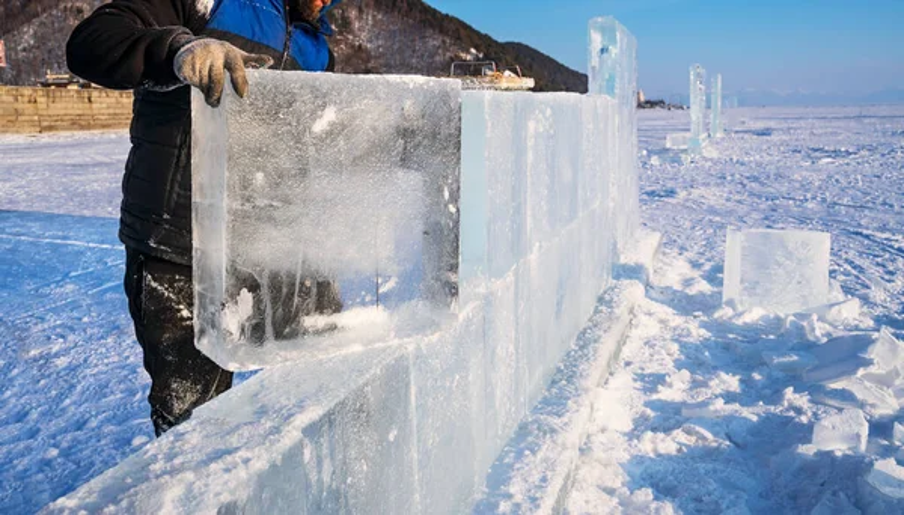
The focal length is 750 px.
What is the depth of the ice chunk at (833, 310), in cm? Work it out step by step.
Edges: (812, 315), (861, 304)
Real span ≈ 26.9 cm
Apparent span = √((861 - 812)² + (315 - 304)²) = 50 px
Depth = focal length · real span / apparent span = 750 · 26.9 / 50 = 403.5 cm
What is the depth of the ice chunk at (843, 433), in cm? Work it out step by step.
Edges: (812, 431), (868, 431)
Real span ≈ 17.9 cm
Apparent span = 868 - 812 = 56 px
Depth = focal length · real span / apparent span = 750 · 17.9 / 56 = 239.7 cm
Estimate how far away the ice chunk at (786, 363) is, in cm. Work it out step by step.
Edges: (763, 360), (817, 361)
Real span ≈ 23.4 cm
Apparent span = √((817 - 763)² + (361 - 360)²) = 54 px
Depth = focal length · real span / apparent span = 750 · 23.4 / 54 = 325.0 cm
